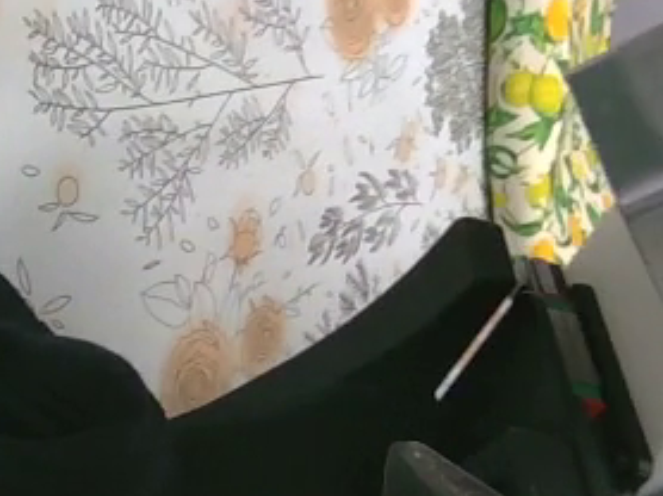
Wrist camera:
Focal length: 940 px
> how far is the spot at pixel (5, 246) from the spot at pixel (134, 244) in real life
about 51 mm
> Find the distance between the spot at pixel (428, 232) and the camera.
about 472 mm
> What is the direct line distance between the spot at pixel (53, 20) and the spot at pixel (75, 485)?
about 125 mm
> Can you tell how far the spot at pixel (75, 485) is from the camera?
about 178 mm
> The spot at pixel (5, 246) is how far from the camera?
about 229 mm
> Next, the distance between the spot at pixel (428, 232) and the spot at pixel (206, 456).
about 260 mm
